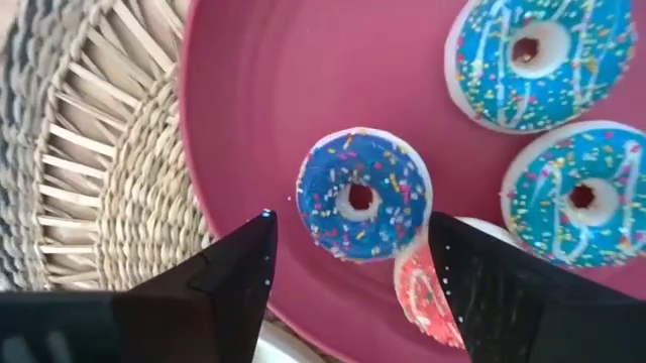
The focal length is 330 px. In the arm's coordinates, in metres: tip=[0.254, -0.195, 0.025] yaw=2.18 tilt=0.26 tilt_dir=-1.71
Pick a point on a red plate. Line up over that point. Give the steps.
Red plate: pixel (261, 91)
Spot straight below the gripper: (354, 229)
Gap right in the picture ≈ -0.037 m
Gap up in the picture ≈ 0.049 m
Picture right, in the arm's axes = (cos(yaw), sin(yaw)) = (cos(2.18), sin(2.18)) = (-0.572, 0.820)
Picture up, in the arm's axes = (-sin(yaw), cos(yaw)) = (-0.820, -0.572)
Move = gap right · picture right + gap up · picture up = -0.037 · (-0.572, 0.820) + 0.049 · (-0.820, -0.572) = (-0.019, -0.058) m
Goal = tip + move = (0.254, -0.195) + (-0.019, -0.058) = (0.235, -0.253) m
Distance to move = √((-0.019)² + (-0.058)²) = 0.061 m
Lined up to begin with (within 0.02 m)? 0.061 ≥ 0.02, so no
